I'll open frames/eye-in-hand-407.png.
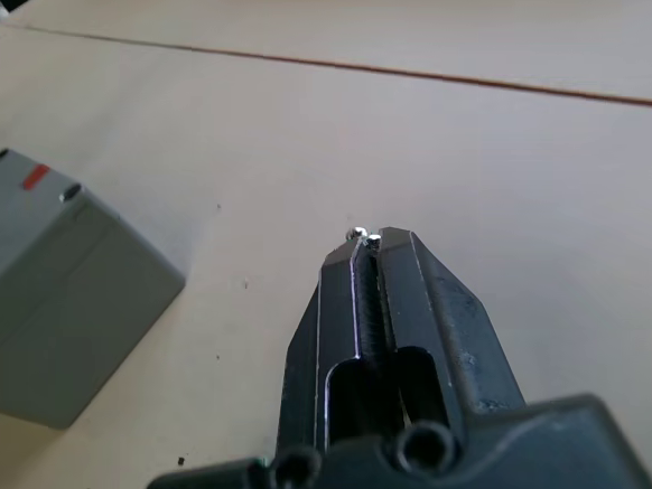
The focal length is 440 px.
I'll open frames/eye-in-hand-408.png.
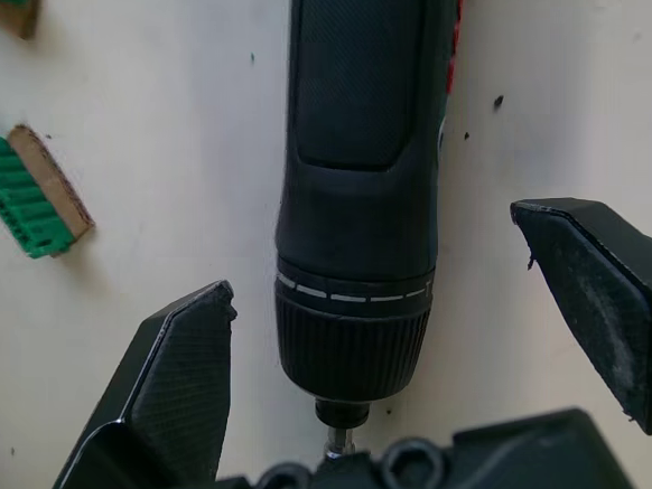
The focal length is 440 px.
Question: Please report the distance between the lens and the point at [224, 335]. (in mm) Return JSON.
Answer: {"value_mm": 107}

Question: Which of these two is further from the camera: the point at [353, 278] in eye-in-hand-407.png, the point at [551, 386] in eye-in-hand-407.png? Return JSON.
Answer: {"value": "point at [551, 386] in eye-in-hand-407.png"}

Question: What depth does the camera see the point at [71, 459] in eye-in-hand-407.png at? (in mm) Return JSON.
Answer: {"value_mm": 136}

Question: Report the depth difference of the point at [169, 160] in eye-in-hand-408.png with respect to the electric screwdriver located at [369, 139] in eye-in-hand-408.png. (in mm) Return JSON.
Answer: {"value_mm": 59}

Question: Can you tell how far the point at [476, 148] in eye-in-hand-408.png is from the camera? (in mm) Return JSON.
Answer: {"value_mm": 124}

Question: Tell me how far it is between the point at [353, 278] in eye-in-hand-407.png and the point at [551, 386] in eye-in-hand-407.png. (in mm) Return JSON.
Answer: {"value_mm": 60}

